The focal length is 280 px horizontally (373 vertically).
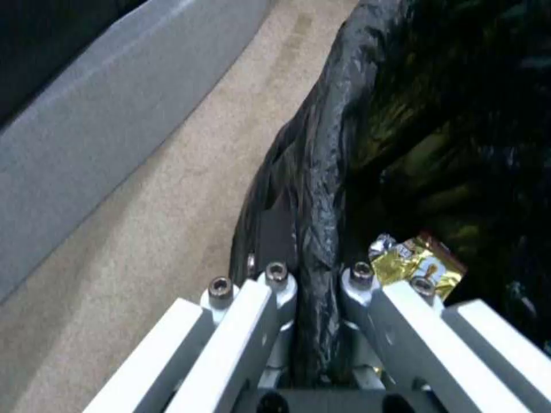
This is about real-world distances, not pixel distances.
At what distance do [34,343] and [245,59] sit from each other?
0.587 m

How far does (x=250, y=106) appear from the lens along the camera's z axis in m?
0.628

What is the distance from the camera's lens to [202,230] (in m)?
0.480

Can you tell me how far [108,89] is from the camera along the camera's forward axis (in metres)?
0.415

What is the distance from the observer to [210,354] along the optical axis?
0.227 ft

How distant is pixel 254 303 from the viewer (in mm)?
84

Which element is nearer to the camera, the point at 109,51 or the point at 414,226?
the point at 414,226

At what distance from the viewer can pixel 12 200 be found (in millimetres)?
356

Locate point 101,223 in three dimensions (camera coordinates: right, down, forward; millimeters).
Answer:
(-296, 23, 473)

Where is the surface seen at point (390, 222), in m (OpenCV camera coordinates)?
(0.114, 0.013, 0.278)

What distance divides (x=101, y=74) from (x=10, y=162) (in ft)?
0.459

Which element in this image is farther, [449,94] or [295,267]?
[449,94]

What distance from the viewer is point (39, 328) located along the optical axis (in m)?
0.394

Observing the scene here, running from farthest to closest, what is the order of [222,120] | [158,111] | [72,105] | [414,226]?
[222,120] > [158,111] > [72,105] > [414,226]

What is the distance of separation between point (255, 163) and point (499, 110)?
409 millimetres

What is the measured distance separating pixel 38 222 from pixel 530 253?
1.856 feet

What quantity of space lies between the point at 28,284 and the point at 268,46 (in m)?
0.624

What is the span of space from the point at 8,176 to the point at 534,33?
0.511 metres

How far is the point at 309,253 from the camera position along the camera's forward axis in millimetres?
99

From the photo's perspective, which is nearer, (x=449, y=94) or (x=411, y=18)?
(x=411, y=18)

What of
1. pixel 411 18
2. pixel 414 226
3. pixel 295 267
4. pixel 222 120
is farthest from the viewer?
pixel 222 120

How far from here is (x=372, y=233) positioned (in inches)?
10.81

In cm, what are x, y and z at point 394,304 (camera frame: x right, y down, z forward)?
(3.4, 2.1, 7.9)
